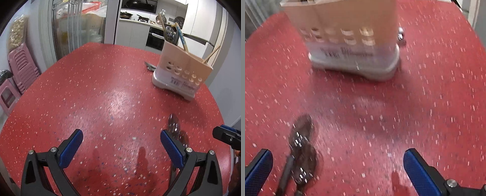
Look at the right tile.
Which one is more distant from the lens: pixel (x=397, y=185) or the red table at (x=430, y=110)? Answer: red table at (x=430, y=110)
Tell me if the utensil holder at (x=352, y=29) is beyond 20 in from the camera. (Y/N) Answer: N
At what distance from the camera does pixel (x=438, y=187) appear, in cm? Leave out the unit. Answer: 6.7
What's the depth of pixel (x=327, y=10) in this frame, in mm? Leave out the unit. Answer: 156
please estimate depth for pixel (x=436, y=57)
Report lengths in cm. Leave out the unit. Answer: 25.3
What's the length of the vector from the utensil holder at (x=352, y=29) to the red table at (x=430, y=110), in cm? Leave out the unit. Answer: 14.4
